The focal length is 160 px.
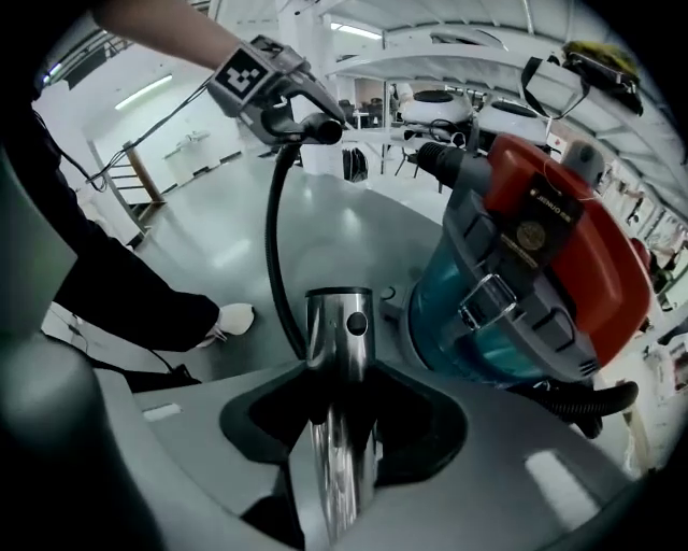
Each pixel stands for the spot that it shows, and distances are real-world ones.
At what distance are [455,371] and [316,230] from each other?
0.679 m

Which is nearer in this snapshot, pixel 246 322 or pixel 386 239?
pixel 246 322

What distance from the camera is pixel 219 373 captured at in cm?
36.5

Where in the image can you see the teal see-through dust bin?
(462,311)

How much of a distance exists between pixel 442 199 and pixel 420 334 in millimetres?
1297

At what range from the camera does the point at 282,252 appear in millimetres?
632

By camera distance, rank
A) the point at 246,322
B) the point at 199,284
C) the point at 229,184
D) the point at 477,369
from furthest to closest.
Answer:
the point at 229,184, the point at 199,284, the point at 246,322, the point at 477,369

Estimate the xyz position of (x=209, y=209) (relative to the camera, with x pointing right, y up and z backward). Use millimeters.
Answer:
(-1073, 565, -1013)

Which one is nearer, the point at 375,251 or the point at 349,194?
the point at 375,251

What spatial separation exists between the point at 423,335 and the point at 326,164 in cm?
131.0

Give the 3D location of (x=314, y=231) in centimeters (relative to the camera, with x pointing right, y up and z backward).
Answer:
(-13.0, 21.4, -69.5)

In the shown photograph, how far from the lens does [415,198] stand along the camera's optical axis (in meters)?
1.114

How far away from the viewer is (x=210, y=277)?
0.578 meters

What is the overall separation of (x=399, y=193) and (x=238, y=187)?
139.7 cm

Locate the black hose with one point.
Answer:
[273, 249]

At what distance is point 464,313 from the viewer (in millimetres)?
142

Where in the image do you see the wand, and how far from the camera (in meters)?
(339, 335), 0.094 meters

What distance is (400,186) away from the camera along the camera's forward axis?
126.8cm

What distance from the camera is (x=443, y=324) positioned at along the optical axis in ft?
0.761

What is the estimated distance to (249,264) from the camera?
0.604 metres
